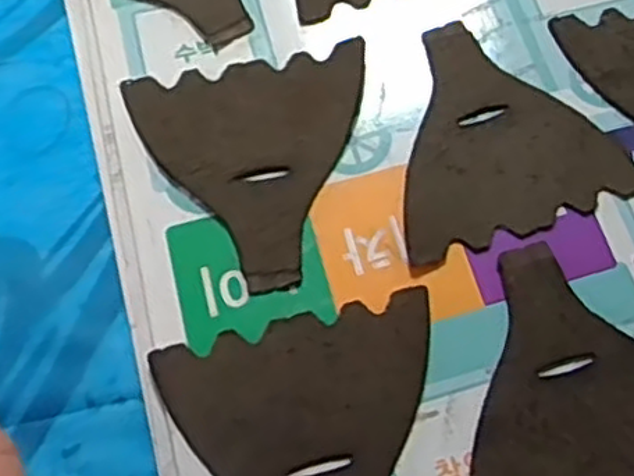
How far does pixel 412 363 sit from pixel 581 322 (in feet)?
0.283

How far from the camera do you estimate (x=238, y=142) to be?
1.449 ft

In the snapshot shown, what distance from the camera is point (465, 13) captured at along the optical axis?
466 millimetres

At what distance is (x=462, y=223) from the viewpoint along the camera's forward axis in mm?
418

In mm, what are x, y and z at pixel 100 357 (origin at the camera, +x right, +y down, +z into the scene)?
(-103, 57, 416)

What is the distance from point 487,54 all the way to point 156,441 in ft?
0.874

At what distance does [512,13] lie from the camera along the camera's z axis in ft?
1.524

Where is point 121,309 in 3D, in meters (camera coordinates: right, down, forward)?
(-0.095, 0.035, 0.424)

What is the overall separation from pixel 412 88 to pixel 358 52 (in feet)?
0.119

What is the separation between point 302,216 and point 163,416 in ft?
0.381

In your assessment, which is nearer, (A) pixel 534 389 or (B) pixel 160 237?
(A) pixel 534 389

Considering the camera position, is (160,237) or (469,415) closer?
(469,415)

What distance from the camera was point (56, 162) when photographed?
456mm

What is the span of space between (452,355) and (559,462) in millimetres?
68

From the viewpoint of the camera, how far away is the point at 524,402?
1.254 ft

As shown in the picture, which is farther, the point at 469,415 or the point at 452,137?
the point at 452,137

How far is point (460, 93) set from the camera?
0.446m

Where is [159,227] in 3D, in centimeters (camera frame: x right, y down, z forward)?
(-7.9, -0.6, 43.0)

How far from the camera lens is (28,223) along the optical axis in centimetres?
44.3

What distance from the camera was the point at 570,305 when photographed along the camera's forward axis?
0.400 metres

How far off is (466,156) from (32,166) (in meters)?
0.230
